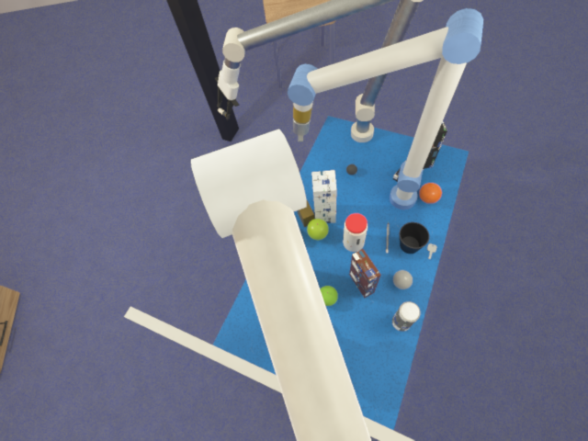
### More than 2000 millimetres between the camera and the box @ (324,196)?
no

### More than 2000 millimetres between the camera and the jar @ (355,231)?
no

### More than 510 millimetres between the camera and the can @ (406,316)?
yes

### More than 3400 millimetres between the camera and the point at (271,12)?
no

